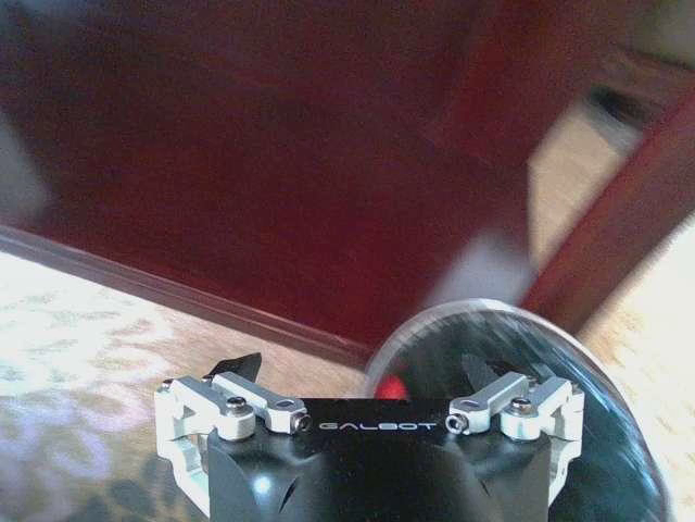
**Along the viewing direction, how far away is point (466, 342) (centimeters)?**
Roughly 37 centimeters.

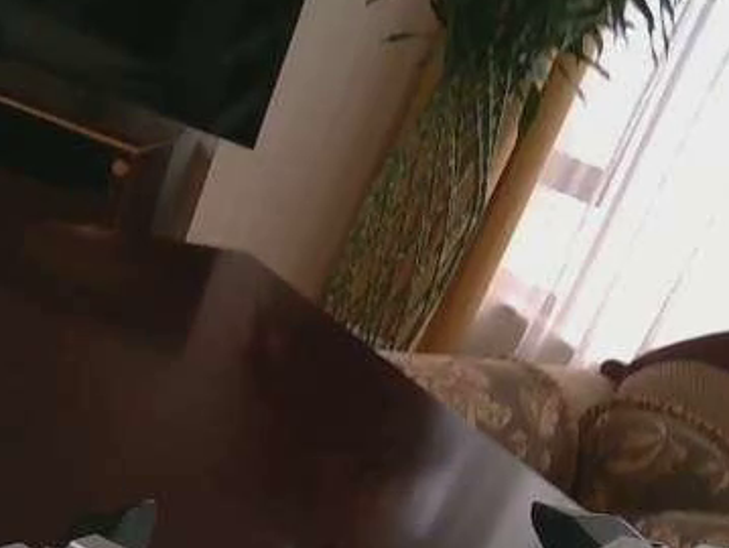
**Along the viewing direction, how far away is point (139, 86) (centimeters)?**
Roughly 227 centimeters.

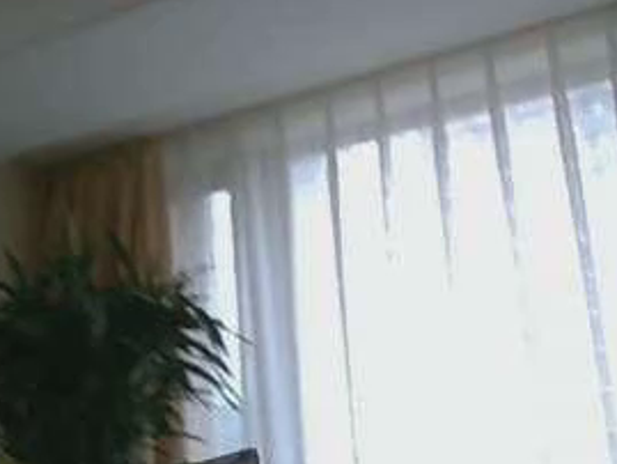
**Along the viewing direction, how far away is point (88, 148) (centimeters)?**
Roughly 315 centimeters.

